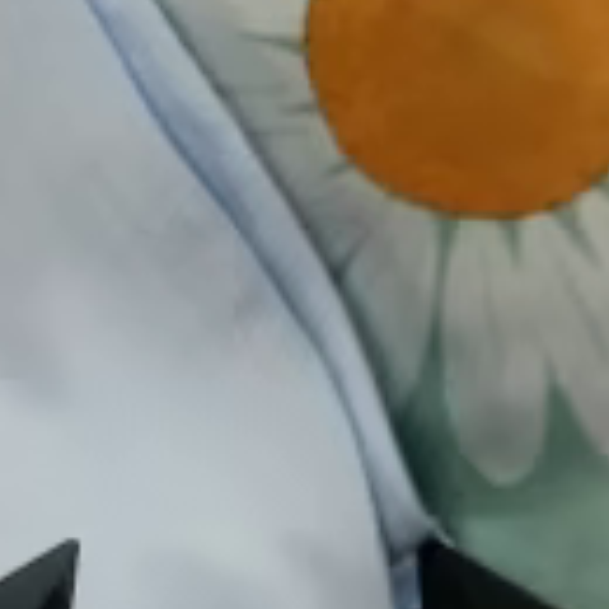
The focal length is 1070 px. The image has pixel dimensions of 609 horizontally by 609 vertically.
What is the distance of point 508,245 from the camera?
0.13 metres

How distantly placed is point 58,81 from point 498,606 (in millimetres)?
97

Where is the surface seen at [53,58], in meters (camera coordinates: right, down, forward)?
(-0.033, -0.032, 0.142)

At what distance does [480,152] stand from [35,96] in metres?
0.06

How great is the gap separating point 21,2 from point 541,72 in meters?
0.07

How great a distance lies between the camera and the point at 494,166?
0.13 m

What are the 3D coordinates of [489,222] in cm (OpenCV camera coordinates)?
(2.2, -1.0, 13.3)

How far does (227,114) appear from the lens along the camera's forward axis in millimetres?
136

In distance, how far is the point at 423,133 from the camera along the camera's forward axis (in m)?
0.13

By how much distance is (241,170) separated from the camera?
0.460 feet

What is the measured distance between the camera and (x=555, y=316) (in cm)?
13.8

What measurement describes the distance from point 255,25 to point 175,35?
0.42 inches

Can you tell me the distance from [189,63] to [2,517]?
108 mm

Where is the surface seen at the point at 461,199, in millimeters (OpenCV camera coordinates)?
(19, -13, 132)

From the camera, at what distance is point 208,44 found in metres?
0.13

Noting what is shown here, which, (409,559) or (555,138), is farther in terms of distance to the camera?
(409,559)

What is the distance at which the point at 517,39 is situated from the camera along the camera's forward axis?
0.12m

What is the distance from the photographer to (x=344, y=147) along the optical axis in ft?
0.44
